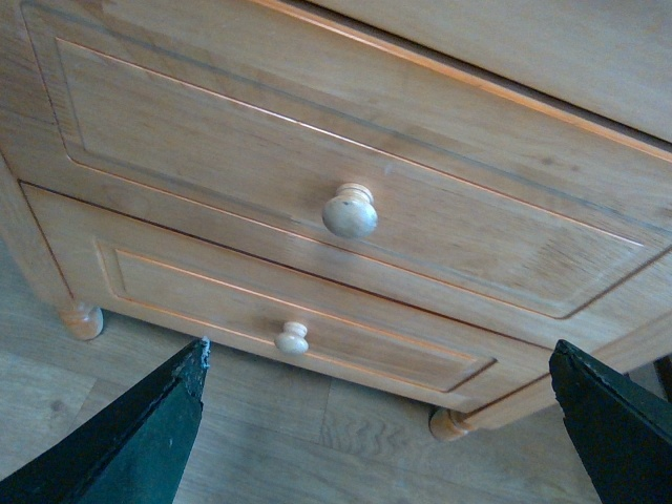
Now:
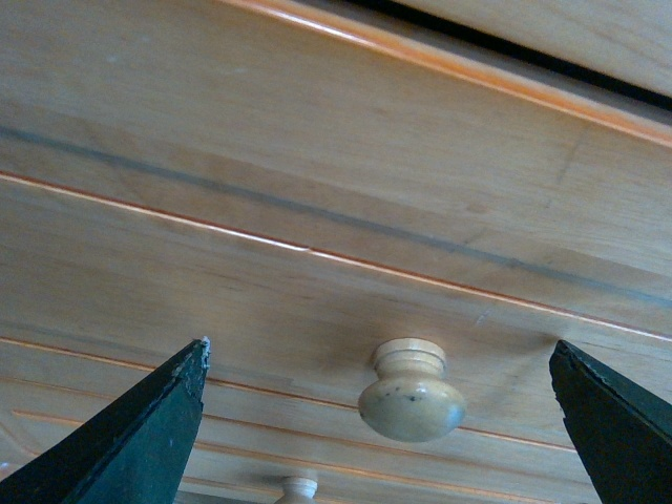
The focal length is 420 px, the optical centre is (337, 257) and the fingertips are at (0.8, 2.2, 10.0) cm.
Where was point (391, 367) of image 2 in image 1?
[340, 193]
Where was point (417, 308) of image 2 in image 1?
[354, 161]
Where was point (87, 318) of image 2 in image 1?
[183, 164]
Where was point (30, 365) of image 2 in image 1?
[141, 202]
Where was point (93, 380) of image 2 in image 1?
[176, 215]
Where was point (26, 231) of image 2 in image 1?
[167, 106]
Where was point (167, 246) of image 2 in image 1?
[232, 117]
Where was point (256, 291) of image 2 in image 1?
[274, 147]
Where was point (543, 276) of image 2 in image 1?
[411, 143]
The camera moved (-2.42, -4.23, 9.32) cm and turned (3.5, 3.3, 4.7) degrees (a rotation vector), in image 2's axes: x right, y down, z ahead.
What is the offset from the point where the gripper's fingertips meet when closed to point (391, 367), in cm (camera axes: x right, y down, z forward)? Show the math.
In image 1: (340, 193)
Lens distortion: small
Corrected for the turn = (340, 193) rotated by (-3.5, -3.3, -4.7) degrees = (312, 220)
Parallax in y = 220 - 367 = -147 px
Pixels from centre = 220 - 257 = -37 px
Depth = (focal length · move down - pixels from centre · move ahead) / parallax = (420 · (-4.23) - (-37) · 9.32) / (-147) = (-1776.6 - (-344.84)) / (-147) = -1431.76 / (-147) = 9.7 cm
Right of the camera = (x - centre x) · depth / focal length = (391 - 337) · 9.7 / 420 = 1.2 cm
Down from the camera = (y - centre y) · depth / focal length = (367 - 257) · 9.7 / 420 = 2.5 cm
Offset = (right, down, depth) - fingertips = (1.2, 2.5, 9.7) - (0.8, 2.2, 10.0) = (0.4, 0.3, -0.3) cm
If I closed now, would that point be between the fingertips? yes
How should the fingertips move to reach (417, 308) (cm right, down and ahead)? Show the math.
In image 1: (354, 161)
Lens distortion: small
Corrected for the turn = (354, 161) rotated by (-3.5, -3.3, -4.7) degrees = (323, 188)
Parallax in y = 188 - 308 = -120 px
Pixels from centre = 188 - 257 = -69 px
Depth = (focal length · move down - pixels from centre · move ahead) / parallax = (420 · (-4.23) - (-69) · 9.32) / (-120) = (-1776.6 - (-643.08)) / (-120) = -1133.52 / (-120) = 9.4 cm
Right of the camera = (x - centre x) · depth / focal length = (417 - 337) · 9.4 / 420 = 1.8 cm
Down from the camera = (y - centre y) · depth / focal length = (308 - 257) · 9.4 / 420 = 1.1 cm
Offset = (right, down, depth) - fingertips = (1.8, 1.1, 9.4) - (0.8, 2.2, 10.0) = (1.0, -1.1, -0.6) cm
If I closed now, would that point be between the fingertips? maybe
